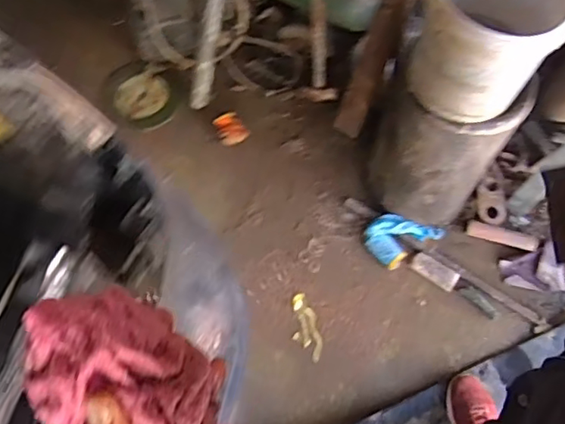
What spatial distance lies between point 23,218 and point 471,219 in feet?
4.218

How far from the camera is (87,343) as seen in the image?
13.55 inches

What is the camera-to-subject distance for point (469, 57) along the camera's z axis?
99.2cm

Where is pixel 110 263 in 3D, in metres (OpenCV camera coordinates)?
(-0.218, 0.065, 0.750)

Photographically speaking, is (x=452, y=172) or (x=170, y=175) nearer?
(x=452, y=172)

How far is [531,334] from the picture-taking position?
4.849ft

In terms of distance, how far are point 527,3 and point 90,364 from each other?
42.31 inches

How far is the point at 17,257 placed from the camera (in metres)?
0.538

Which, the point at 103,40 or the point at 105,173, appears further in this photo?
the point at 103,40

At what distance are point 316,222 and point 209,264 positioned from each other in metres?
0.743

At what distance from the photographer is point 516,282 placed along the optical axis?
59.86 inches

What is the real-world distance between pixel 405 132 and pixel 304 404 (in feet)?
2.327

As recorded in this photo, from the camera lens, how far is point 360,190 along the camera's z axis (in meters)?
1.628

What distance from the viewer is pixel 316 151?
1694 mm

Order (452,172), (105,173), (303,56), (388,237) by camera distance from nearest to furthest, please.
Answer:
(105,173)
(452,172)
(388,237)
(303,56)

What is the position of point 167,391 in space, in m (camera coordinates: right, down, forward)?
(-0.072, 0.113, 0.370)

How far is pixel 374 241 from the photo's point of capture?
1560 millimetres

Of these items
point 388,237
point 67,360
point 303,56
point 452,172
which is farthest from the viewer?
point 303,56

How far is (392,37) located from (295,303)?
0.719m

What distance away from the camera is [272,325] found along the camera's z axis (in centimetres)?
149.5

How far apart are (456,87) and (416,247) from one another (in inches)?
23.56

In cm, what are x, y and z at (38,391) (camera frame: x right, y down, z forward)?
(-15.4, 11.3, 37.5)

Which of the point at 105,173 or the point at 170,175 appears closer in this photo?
the point at 105,173
